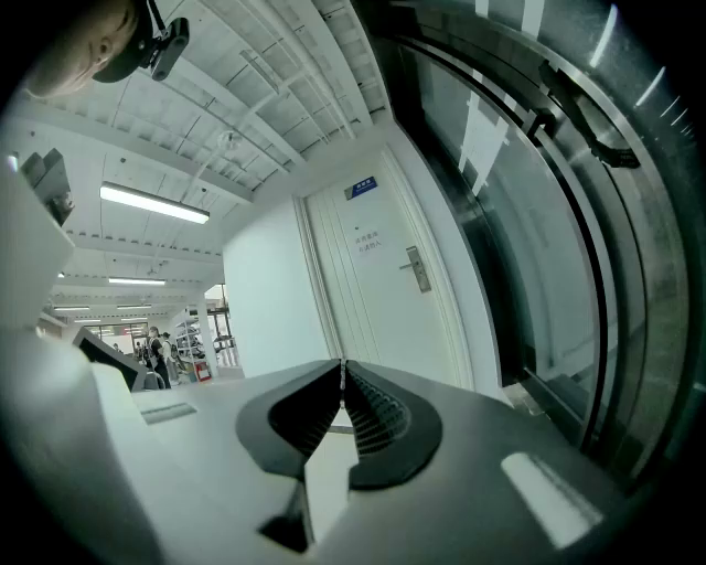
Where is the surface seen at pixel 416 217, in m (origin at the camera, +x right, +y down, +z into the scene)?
(0.465, -0.437, 1.104)

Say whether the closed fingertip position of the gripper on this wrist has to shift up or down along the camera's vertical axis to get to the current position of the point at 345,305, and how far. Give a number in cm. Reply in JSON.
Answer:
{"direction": "down", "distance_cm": 16.0}

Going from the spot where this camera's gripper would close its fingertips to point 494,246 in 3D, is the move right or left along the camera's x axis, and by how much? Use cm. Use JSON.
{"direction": "right", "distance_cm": 86.7}

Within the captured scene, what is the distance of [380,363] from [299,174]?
198.0 cm

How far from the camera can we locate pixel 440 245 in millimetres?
1044

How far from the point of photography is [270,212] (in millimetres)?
1712

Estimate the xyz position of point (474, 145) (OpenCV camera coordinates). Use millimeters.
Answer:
(608, -659, 571)

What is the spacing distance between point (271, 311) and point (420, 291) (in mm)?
1440

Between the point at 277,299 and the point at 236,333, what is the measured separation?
0.991 m

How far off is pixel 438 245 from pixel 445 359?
804 millimetres

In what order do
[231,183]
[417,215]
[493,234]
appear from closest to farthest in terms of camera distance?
1. [493,234]
2. [417,215]
3. [231,183]

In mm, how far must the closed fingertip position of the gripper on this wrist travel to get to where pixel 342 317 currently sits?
1289

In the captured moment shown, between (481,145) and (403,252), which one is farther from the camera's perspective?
(403,252)

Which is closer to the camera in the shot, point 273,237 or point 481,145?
point 481,145

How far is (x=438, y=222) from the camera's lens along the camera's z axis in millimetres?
1053

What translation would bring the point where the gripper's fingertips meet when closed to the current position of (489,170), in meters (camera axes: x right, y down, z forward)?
(0.667, -0.573, 0.468)

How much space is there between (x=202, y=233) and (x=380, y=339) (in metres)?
3.209

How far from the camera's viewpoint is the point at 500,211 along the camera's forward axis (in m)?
0.638

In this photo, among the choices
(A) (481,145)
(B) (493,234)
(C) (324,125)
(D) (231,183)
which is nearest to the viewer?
(A) (481,145)

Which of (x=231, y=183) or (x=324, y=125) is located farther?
(x=231, y=183)

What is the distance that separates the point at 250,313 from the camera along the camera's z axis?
70.32 inches

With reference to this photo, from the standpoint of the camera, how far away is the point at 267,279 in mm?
1677

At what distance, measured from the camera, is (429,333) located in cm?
108.6

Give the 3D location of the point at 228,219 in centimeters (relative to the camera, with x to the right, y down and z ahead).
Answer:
(-184.4, -90.9, 211.1)

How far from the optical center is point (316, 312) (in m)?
1.411

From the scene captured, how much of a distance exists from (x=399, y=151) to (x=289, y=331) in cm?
190.4

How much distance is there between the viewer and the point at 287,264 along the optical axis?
5.141ft
